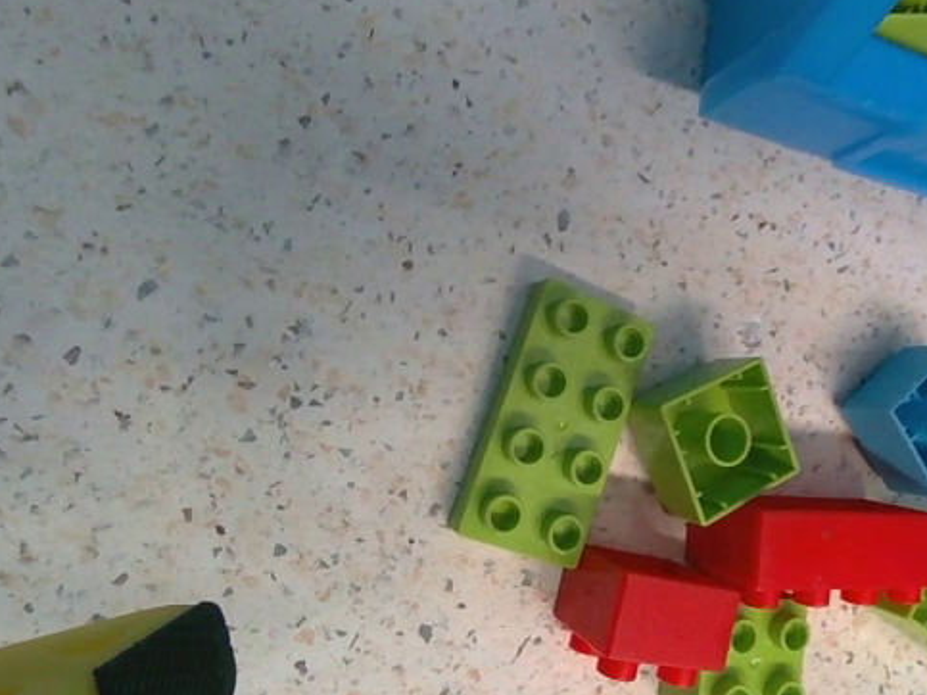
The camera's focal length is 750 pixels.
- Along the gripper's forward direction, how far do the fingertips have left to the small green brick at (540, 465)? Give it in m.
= 0.079
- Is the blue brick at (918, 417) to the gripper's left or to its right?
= right
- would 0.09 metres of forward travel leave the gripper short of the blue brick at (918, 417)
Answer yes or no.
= yes
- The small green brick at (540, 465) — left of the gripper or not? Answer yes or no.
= yes
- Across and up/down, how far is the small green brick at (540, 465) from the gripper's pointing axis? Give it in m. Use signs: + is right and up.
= -0.011, -0.026
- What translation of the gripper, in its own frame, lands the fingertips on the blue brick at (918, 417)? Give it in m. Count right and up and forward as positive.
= 0.094, -0.034, 0.117
